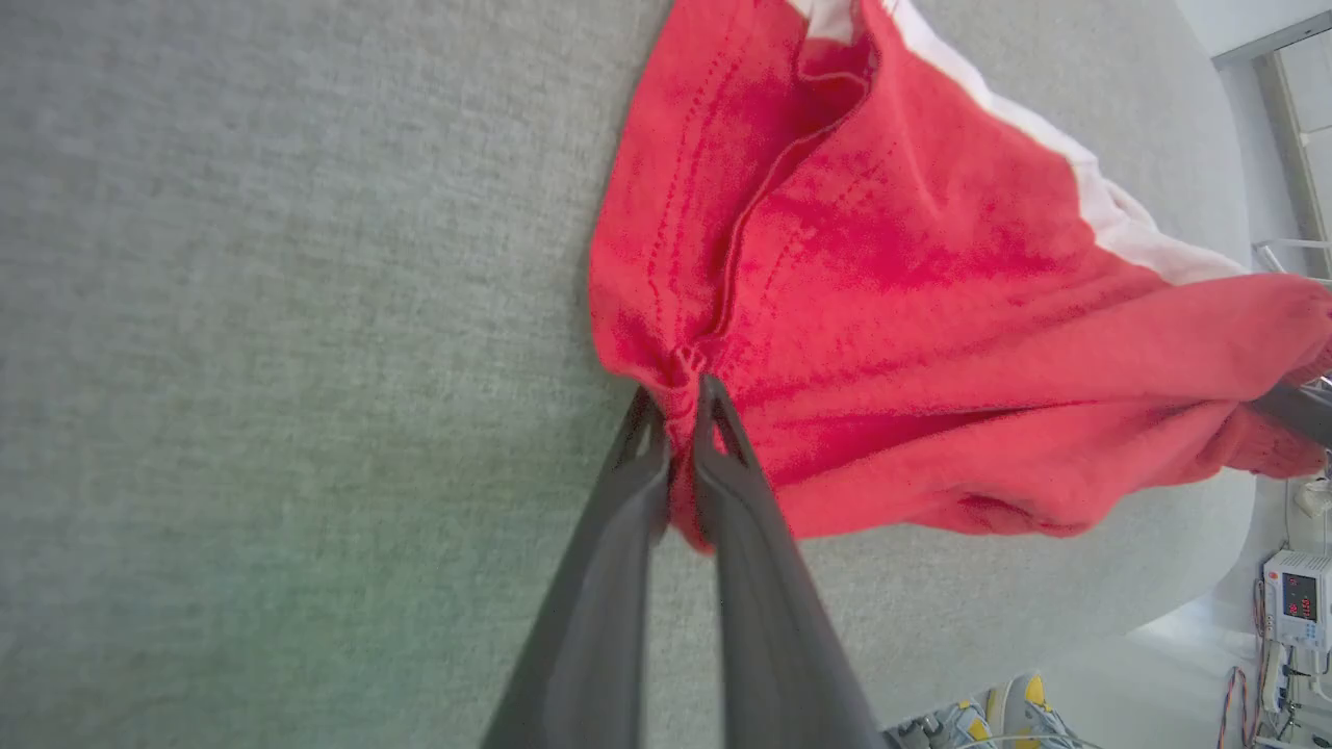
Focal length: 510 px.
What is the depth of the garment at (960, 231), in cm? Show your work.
Actual size: about 15.0 cm
Opposite edges: (960, 56), (960, 531)
Apparent size = 531 - 56 = 475 px
Distance = focal length * actual size / apparent size = 510 * 15.0 / 475 = 16.1 cm
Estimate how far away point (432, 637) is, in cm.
10.0
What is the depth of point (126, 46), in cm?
7.1
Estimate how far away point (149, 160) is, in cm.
7.3
